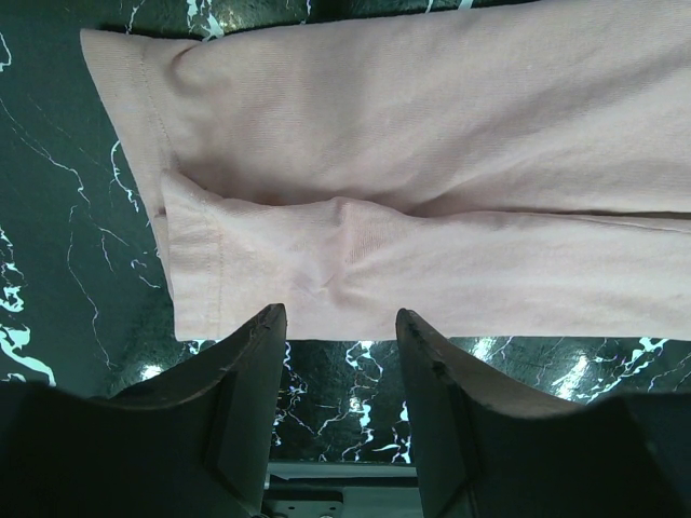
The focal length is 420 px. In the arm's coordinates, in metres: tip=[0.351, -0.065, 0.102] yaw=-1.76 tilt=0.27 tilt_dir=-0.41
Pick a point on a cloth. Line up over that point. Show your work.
Cloth: at (476, 169)
Where the gripper would land: (335, 225)
Offset right in the picture: about 0.069 m
Offset up in the picture: about 0.023 m
Picture right, in the arm's axes = (cos(yaw), sin(yaw)) = (cos(-1.76), sin(-1.76)) = (-0.188, -0.982)
Picture up, in the arm's axes = (-sin(yaw), cos(yaw)) = (0.982, -0.188)
Move = offset right * picture right + offset up * picture up = 0.069 * (-0.188, -0.982) + 0.023 * (0.982, -0.188) = (0.010, -0.072) m
Goal = tip + move = (0.351, -0.065) + (0.010, -0.072) = (0.361, -0.137) m
Distance to move = sqrt(0.010^2 + (-0.072)^2) = 0.073 m
Lined up before moving (within 0.02 m)? 0.073 >= 0.02, so no
